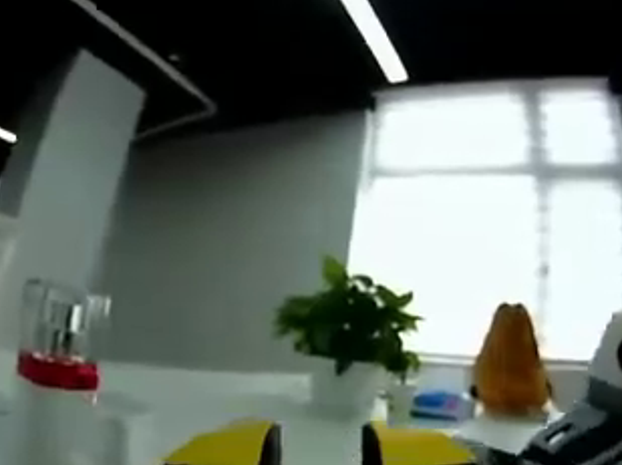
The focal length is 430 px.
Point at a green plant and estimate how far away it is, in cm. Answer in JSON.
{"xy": [351, 323], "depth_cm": 97.2}
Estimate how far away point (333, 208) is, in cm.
283.4
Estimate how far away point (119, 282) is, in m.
3.43
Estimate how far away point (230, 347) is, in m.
2.80
